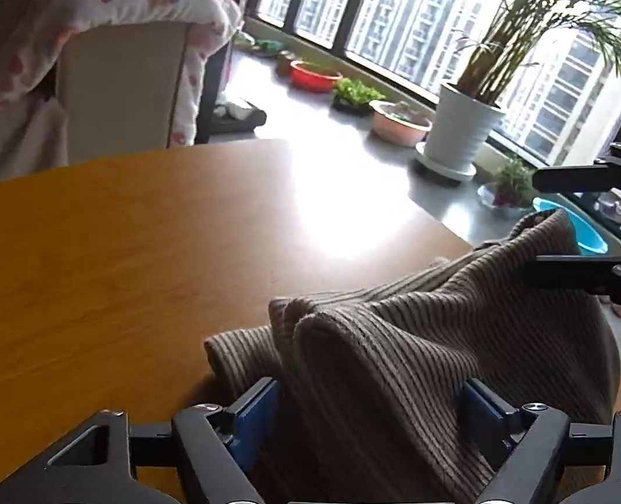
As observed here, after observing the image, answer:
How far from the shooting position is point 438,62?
2.36 m

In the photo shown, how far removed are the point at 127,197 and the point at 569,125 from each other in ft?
6.87

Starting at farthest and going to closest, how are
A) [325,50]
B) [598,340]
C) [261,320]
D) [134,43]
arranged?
[325,50], [134,43], [261,320], [598,340]

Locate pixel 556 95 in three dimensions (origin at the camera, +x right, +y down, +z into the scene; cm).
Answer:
(117.7, -79.8, 178.7)

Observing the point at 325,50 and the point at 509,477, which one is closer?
the point at 509,477

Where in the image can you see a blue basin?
(588,241)

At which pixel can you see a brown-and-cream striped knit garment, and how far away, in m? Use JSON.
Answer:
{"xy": [425, 340], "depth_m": 0.143}

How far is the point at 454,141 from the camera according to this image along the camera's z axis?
189.6 centimetres

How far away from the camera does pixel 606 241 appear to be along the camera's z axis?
163.8 centimetres

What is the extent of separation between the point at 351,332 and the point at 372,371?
0.01m

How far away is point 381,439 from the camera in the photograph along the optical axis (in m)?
0.12

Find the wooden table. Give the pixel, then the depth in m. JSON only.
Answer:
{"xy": [77, 276], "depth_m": 0.249}

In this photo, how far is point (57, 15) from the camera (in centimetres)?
49.6

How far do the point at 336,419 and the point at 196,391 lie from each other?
108 mm

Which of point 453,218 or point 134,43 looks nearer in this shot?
point 134,43

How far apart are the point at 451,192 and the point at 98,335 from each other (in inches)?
74.36

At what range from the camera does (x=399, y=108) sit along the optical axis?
236.7cm

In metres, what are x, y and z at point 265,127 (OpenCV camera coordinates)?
(-0.220, -0.583, 1.972)

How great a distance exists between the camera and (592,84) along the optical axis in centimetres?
162.9

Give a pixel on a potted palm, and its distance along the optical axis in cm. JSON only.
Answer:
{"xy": [460, 131], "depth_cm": 186.0}

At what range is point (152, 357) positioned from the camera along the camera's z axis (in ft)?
0.72
